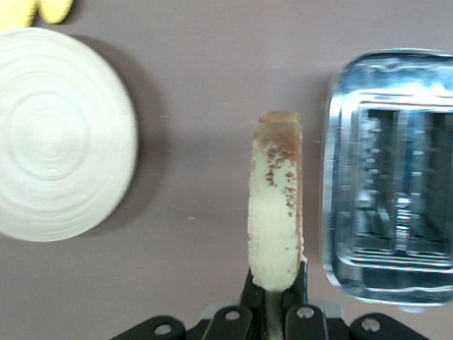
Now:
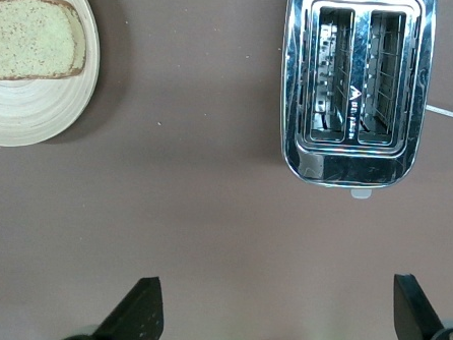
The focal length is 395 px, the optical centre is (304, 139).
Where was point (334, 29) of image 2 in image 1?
[375, 122]
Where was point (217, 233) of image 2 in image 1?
hidden
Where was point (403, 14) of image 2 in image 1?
[452, 114]
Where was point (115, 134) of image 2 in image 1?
[146, 228]
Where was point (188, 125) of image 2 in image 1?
[221, 220]
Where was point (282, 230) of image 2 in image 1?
hidden
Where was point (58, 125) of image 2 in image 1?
[91, 220]
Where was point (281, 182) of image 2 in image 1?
[319, 283]
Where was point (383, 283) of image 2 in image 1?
out of view
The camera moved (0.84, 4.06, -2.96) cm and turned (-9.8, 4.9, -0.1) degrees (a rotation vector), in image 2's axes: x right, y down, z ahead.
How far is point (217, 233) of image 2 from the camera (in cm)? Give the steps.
In image 1: hidden, so can't triangulate
Depth by eye ≈ 65.1 cm
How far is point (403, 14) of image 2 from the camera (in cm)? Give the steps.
In image 1: (452, 114)
Lens distortion: small
Without the rotation = (452, 114) rotated by (9.8, -4.9, 0.1) degrees = (418, 47)
Parallax in y = 47 - 14 = 33 px
Pixels from centre = 47 - 139 = -92 px
Depth = (focal length × move down - pixels from centre × move ahead) / parallax = (395 × 4.06 - (-92) × (-2.96)) / 33 = (1603.7 - 272.32) / 33 = 1331.38 / 33 = 40.3 cm
